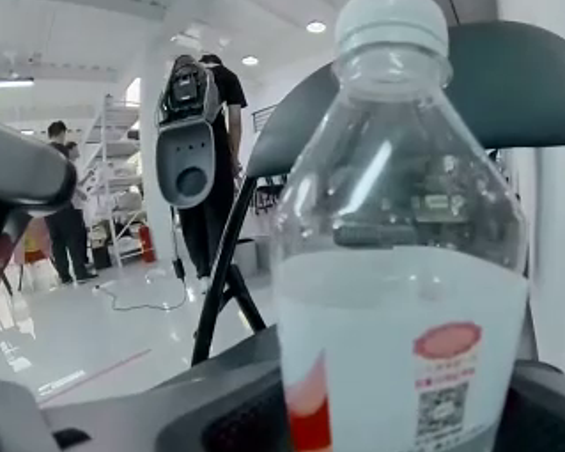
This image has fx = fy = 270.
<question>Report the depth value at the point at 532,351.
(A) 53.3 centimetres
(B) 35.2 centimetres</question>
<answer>(A) 53.3 centimetres</answer>
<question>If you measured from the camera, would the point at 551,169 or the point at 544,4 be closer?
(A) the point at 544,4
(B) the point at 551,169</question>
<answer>(A) the point at 544,4</answer>
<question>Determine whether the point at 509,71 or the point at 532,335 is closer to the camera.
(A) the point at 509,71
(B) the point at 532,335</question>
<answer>(A) the point at 509,71</answer>
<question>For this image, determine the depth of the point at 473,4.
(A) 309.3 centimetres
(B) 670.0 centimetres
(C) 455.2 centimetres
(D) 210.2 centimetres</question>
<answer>(D) 210.2 centimetres</answer>
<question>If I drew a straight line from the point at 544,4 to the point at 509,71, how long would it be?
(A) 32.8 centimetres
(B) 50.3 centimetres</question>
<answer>(B) 50.3 centimetres</answer>
